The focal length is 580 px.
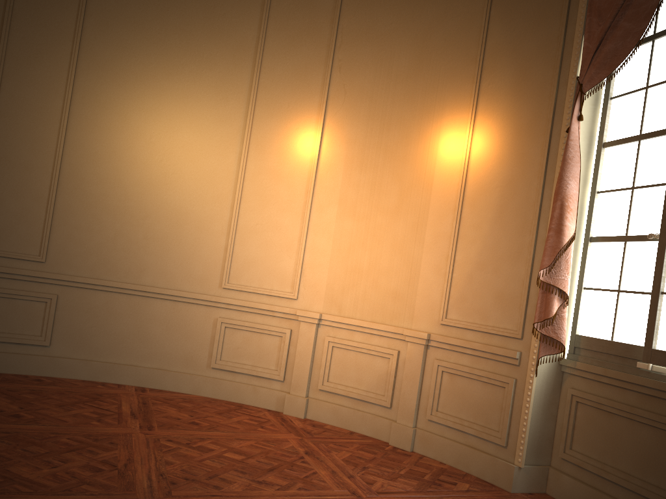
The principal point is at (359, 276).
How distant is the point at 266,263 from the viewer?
5062mm

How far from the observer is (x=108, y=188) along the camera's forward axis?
16.7 ft

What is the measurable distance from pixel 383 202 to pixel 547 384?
1917 mm

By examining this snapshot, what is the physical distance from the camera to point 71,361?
5000 millimetres

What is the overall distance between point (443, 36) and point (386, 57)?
52cm

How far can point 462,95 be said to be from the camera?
4.39m

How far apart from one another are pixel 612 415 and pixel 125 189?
14.0 feet

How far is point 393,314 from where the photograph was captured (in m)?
4.56

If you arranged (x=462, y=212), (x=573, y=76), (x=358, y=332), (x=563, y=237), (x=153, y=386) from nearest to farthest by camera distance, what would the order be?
(x=563, y=237)
(x=573, y=76)
(x=462, y=212)
(x=358, y=332)
(x=153, y=386)

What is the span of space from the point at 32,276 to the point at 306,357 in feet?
7.98

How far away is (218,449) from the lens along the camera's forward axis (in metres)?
3.67

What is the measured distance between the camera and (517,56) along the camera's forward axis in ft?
13.4

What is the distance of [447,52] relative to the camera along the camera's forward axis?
4514 millimetres

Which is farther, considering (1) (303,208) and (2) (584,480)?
(1) (303,208)

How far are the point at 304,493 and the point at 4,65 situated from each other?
4271 mm

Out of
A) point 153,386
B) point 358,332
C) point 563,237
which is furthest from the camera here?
point 153,386

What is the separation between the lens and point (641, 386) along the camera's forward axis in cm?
322

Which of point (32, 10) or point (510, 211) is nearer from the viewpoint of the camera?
point (510, 211)

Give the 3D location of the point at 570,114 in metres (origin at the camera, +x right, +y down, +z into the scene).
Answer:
(1.35, -1.04, 3.70)

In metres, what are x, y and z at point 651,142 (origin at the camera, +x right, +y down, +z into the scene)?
(1.73, -0.79, 3.42)

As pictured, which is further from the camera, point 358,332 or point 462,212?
point 358,332

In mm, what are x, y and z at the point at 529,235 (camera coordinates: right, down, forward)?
(1132, -270, 3839)

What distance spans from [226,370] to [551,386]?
2768 mm
